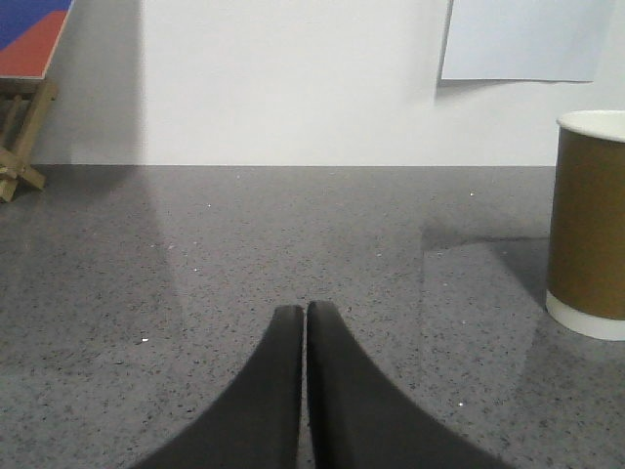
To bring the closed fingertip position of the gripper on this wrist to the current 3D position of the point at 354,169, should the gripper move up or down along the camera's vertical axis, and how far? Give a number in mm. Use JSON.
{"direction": "up", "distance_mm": 89}

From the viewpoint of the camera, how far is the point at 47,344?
0.298 m

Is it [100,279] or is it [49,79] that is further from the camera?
[49,79]

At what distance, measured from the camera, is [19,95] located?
1.957 ft

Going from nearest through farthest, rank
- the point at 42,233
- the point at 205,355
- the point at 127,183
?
the point at 205,355, the point at 42,233, the point at 127,183

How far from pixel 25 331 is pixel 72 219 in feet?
0.655

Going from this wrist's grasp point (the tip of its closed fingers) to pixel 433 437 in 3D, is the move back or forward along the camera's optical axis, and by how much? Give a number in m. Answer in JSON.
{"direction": "back", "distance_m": 0.056}

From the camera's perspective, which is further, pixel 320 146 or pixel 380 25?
pixel 320 146

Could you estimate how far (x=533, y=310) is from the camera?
1.089 feet

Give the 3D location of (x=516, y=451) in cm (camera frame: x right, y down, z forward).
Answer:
(9.9, 11.0, 22.3)

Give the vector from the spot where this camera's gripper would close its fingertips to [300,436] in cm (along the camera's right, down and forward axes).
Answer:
(-0.1, 7.2, 10.1)

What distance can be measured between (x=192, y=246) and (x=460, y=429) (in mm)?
267

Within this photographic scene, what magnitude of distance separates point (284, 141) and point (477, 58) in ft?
0.864

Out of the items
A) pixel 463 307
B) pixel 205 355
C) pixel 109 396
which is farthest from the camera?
pixel 463 307

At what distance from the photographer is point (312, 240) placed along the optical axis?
431 mm

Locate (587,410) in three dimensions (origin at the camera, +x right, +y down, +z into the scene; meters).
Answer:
(0.146, 0.101, 0.246)

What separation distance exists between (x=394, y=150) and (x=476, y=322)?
14.74 inches

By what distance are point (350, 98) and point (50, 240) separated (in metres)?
0.393

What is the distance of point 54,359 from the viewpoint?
0.938ft

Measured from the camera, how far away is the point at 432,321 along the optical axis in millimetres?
318

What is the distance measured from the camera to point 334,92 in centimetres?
63.3

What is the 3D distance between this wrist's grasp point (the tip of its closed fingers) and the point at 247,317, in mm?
210

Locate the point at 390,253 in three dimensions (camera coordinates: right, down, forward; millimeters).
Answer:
(75, 34, 408)

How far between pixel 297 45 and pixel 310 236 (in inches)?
11.57

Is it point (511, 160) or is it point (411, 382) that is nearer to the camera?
point (411, 382)

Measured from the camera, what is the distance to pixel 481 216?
19.17 inches

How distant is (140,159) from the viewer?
2.219ft
